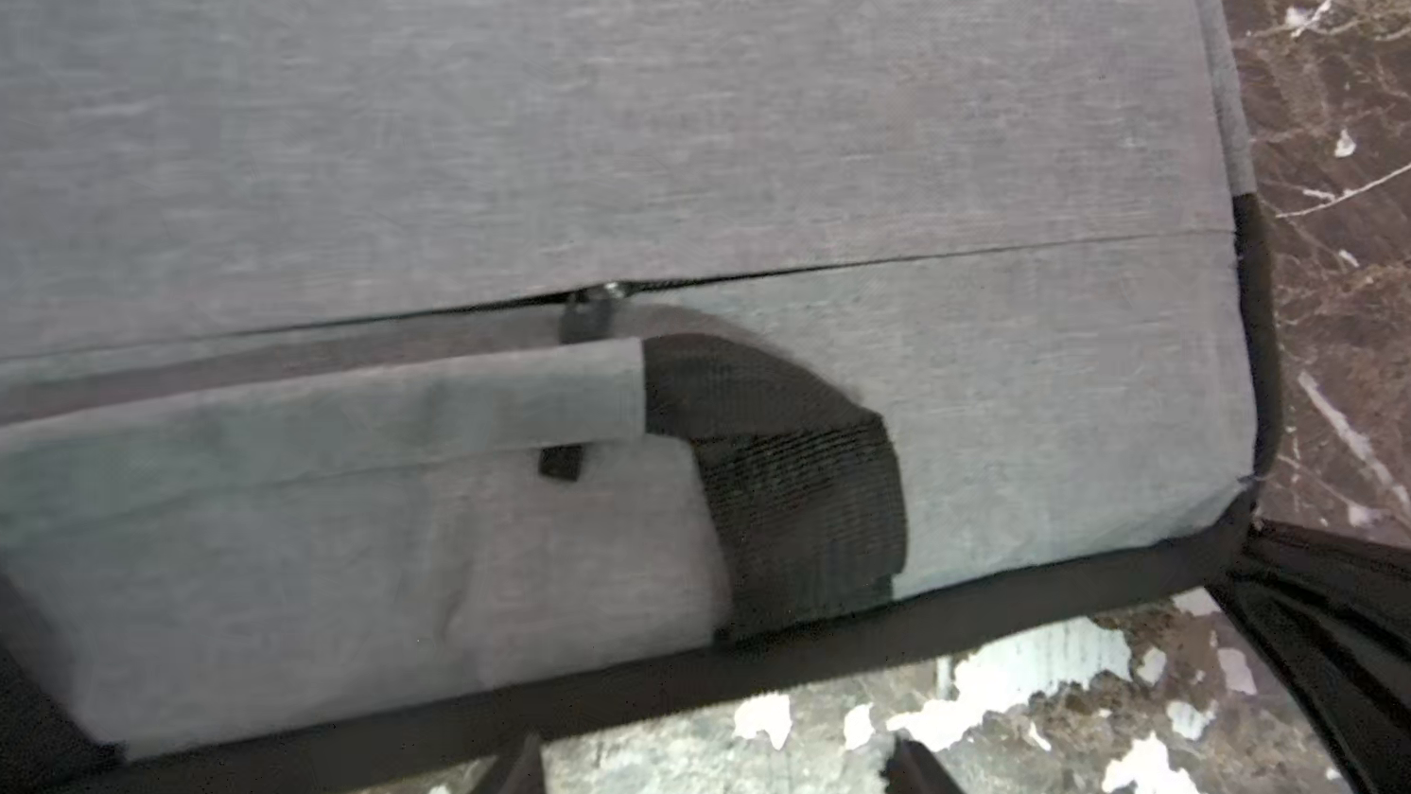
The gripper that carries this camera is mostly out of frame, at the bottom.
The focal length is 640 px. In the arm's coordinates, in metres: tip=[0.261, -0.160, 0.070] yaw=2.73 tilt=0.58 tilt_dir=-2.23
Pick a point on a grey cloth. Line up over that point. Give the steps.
Grey cloth: pixel (220, 88)
Where the gripper would land: (690, 701)
Error right in the image ≈ -0.087 m
Error up in the image ≈ 0.107 m
Image right, in the arm's axes = (cos(yaw), sin(yaw)) = (cos(2.73), sin(2.73)) = (-0.916, 0.400)
Image up, in the arm's axes = (-sin(yaw), cos(yaw)) = (-0.400, -0.916)
Move = error right * image right + error up * image up = -0.087 * (-0.916, 0.400) + 0.107 * (-0.400, -0.916) = (0.037, -0.133) m
Goal = tip + move = (0.261, -0.160) + (0.037, -0.133) = (0.298, -0.293) m
Distance to move = sqrt(0.037^2 + (-0.133)^2) = 0.138 m
Lined up to begin with (within 0.02 m)? 0.138 >= 0.02, so no
